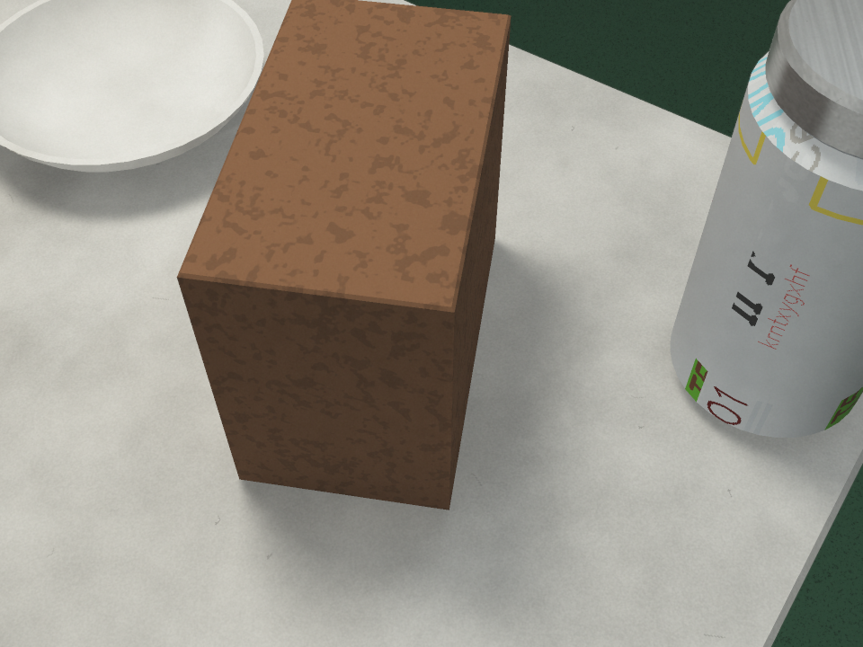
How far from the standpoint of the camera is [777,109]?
242mm

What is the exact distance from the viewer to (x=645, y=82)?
1.723 m

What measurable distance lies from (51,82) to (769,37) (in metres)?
1.626

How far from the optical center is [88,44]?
0.428 meters

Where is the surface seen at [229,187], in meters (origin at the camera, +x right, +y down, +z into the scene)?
(-0.050, -0.034, 0.250)

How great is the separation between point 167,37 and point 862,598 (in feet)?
3.434

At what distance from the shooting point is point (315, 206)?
246mm

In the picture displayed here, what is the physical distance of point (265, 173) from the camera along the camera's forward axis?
0.831 ft

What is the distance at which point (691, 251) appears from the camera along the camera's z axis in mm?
367

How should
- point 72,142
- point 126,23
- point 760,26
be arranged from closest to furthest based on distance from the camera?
1. point 72,142
2. point 126,23
3. point 760,26

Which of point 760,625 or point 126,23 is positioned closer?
point 760,625

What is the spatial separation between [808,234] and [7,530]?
0.781ft

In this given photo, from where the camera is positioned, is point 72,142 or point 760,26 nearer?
point 72,142

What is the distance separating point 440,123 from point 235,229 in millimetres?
62

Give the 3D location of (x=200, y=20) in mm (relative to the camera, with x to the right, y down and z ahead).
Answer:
(-97, -128, 427)

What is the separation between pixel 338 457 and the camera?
0.289 m

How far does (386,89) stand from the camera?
0.273 metres
